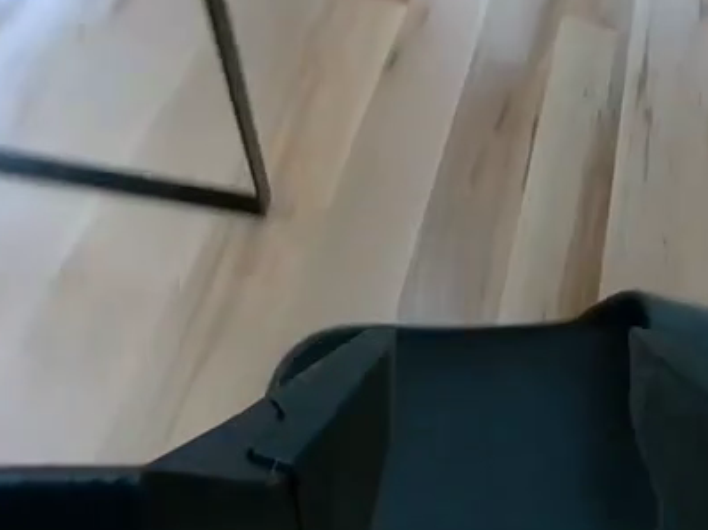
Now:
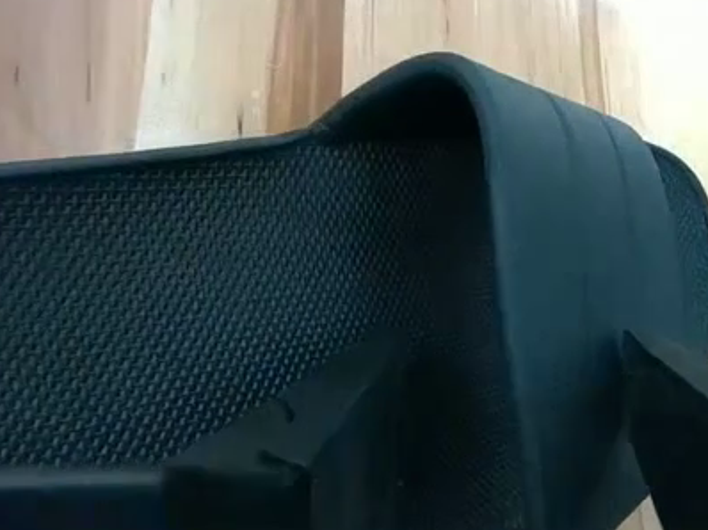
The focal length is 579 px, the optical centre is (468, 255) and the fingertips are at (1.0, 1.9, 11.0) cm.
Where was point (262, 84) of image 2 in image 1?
[557, 287]
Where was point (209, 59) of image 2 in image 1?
[532, 277]
